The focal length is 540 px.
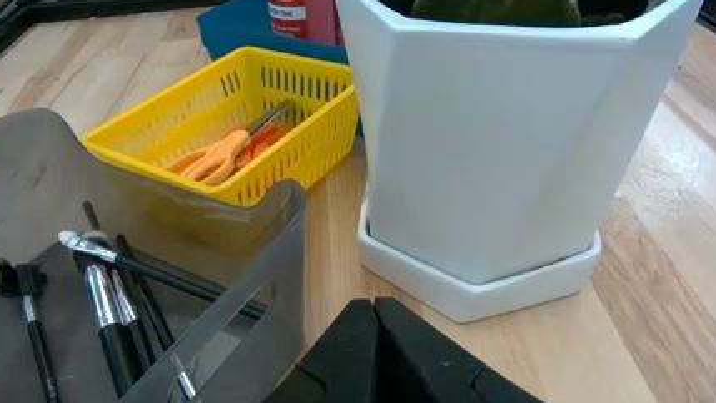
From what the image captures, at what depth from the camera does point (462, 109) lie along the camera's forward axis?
7.76 inches

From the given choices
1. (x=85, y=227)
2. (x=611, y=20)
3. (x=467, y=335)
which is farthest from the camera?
(x=85, y=227)

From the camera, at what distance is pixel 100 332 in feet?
0.795

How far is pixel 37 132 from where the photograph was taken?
287mm

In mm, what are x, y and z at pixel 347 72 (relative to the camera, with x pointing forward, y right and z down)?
(363, -8, -85)

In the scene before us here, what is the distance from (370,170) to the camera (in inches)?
9.81

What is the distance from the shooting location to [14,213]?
0.290 meters

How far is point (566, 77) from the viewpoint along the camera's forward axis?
18.1 cm

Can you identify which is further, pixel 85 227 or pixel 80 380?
pixel 85 227

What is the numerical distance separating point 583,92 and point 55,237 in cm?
29.1

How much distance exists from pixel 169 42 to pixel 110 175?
0.339m

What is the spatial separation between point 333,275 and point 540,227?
11.2cm

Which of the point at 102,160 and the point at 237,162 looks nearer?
the point at 102,160

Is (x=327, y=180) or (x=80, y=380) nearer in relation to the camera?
(x=80, y=380)

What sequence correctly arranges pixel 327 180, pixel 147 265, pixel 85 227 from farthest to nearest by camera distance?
pixel 327 180 > pixel 85 227 > pixel 147 265

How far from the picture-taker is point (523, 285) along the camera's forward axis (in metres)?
0.252

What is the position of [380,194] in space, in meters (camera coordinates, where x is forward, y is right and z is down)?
(0.251, 0.010, -0.003)

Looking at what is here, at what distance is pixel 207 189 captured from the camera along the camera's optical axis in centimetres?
25.8

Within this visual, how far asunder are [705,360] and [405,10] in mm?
205

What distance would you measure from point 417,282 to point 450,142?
0.275 feet

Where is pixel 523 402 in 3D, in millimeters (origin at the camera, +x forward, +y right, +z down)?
(65, 20, 24)

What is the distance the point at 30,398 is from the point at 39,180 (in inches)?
4.93

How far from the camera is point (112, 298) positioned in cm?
26.2
